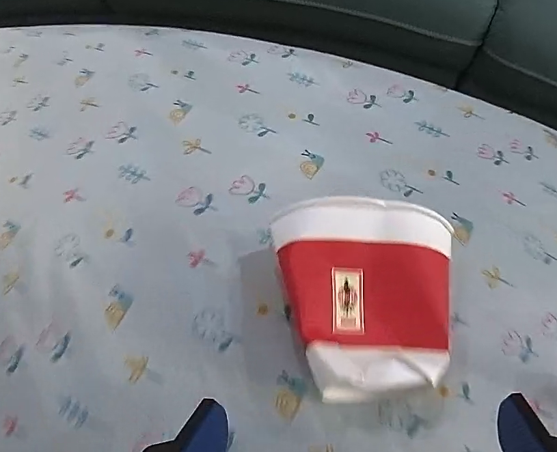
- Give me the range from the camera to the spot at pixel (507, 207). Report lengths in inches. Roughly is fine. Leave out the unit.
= 9
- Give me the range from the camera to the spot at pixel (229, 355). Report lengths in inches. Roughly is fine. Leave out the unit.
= 8
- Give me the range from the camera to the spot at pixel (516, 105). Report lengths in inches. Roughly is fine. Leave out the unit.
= 24
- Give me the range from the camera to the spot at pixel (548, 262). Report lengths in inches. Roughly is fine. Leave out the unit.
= 9
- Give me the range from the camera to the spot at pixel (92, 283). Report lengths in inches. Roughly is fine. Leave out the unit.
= 8
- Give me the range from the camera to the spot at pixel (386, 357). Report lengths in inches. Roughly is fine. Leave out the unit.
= 6
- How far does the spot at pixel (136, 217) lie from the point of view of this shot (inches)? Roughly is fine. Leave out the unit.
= 9
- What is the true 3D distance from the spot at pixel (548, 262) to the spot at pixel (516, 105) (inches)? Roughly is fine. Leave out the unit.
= 20
